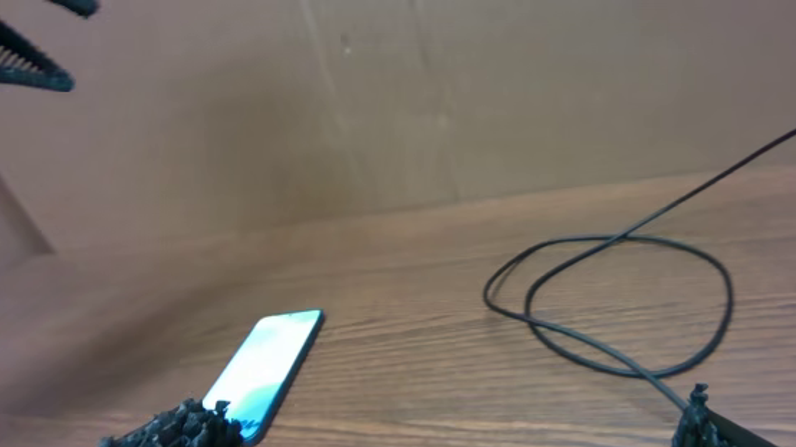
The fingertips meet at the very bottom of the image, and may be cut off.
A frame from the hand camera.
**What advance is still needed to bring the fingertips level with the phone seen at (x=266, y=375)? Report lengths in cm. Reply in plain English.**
The along-axis distance from the fingertips to the phone seen at (x=266, y=375) works out to 25.1 cm.

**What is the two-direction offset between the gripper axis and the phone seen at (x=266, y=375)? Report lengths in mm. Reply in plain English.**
The in-plane displacement from the gripper axis to the phone seen at (x=266, y=375) amounts to 162 mm left and 190 mm down.

